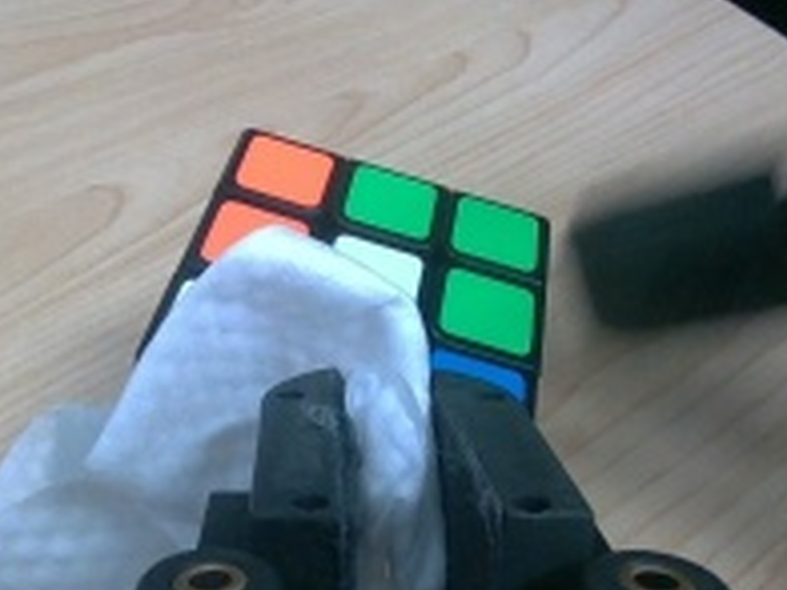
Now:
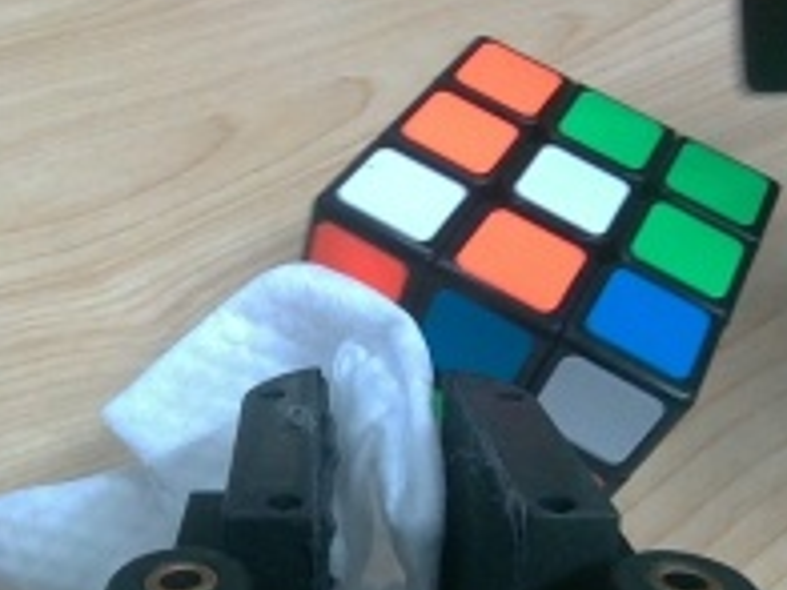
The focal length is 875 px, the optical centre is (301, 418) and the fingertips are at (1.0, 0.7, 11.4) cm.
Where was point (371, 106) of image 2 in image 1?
[122, 216]
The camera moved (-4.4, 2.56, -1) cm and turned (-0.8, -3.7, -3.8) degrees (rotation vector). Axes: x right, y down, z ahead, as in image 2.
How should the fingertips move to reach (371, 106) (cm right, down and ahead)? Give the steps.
Same point in image 1: (122, 216)
Lens distortion: small
Corrected for the turn = (122, 216) rotated by (0.8, 3.7, 3.8) degrees = (194, 196)
Shift in x = 194 - 371 = -177 px
Pixels from centre = 194 - 301 = -107 px
Depth = (focal length * move right - pixels from centre * move ahead) / shift = (875 * (-4.4) - (-107) * (-1)) / (-177) = (-3850 - 107) / (-177) = -3957 / (-177) = 22.4 cm
Right of the camera = (x - centre x) * depth / focal length = (371 - 301) * 22.4 / 875 = 1.8 cm
Down from the camera = (y - centre y) * depth / focal length = (106 - 418) * 22.4 / 875 = -8.0 cm
Offset = (right, down, depth) - fingertips = (1.8, -8.0, 22.4) - (1.0, 0.7, 11.4) = (0.8, -8.7, 11.0) cm
Would the fingertips close on that exact spot? no
